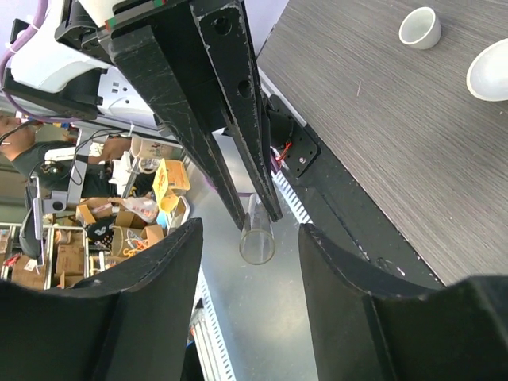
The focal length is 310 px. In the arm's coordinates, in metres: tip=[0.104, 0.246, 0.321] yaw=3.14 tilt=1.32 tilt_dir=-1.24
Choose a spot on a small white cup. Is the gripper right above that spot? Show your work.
Small white cup: at (421, 28)
Spot straight below the gripper: (481, 256)
Error right in the image ≈ -0.008 m
Error up in the image ≈ 0.289 m
Image right, in the arm's axes = (cos(yaw), sin(yaw)) = (cos(3.14), sin(3.14)) = (-1.000, 0.002)
Image up, in the arm's axes = (-sin(yaw), cos(yaw)) = (-0.002, -1.000)
Move = error right × image right + error up × image up = -0.008 × (-1.000, 0.002) + 0.289 × (-0.002, -1.000) = (0.007, -0.289) m
Target = tip + move = (0.104, 0.246) + (0.007, -0.289) = (0.111, -0.043) m
Distance to move = √(0.007² + (-0.289)²) = 0.289 m
Lined up (within 0.02 m)? 0.289 ≥ 0.02, so no
